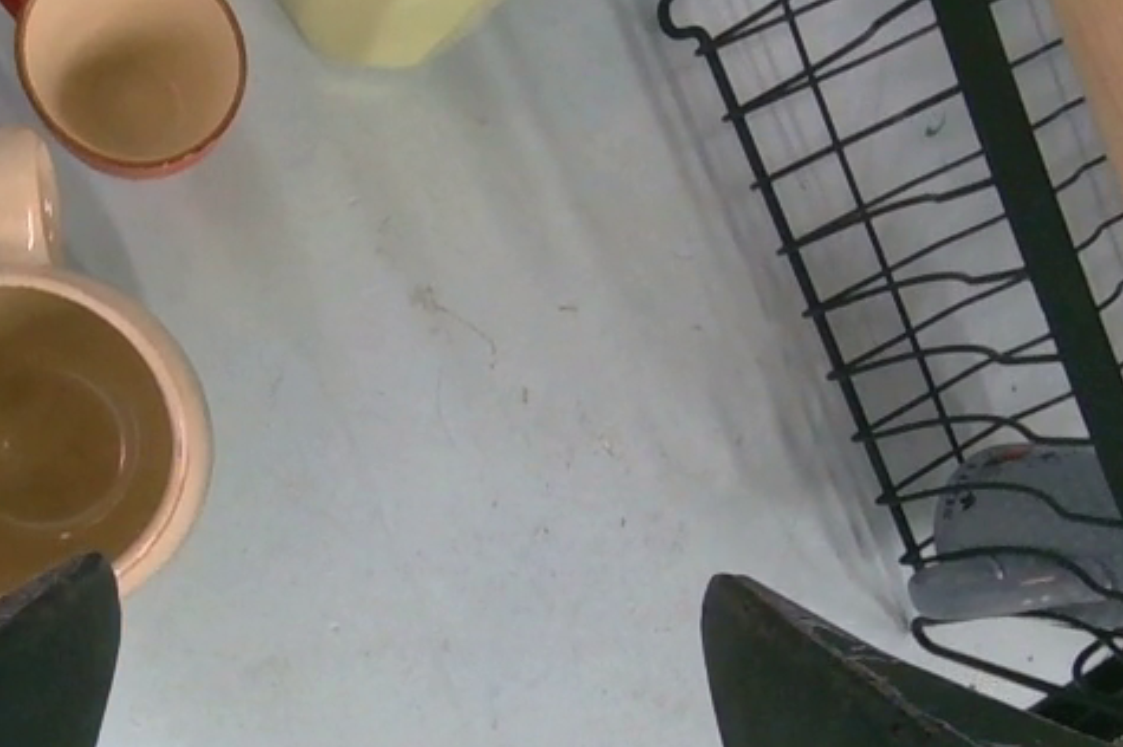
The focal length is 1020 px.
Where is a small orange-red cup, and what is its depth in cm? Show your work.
Position in the image: (128, 36)
Edge pixels: (20, 79), (222, 0)
Size in pixels = √((222 - 20)² + (79 - 0)²) = 217 px
Actual size ≈ 6.3 cm
Distance = focal length · actual size / size in pixels = 1020 · 6.3 / 217 = 29.6 cm
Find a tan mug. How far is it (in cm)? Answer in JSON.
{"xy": [17, 412], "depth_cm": 32.9}
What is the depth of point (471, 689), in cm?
37.9
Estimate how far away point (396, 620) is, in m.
0.371
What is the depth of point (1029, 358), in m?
0.438
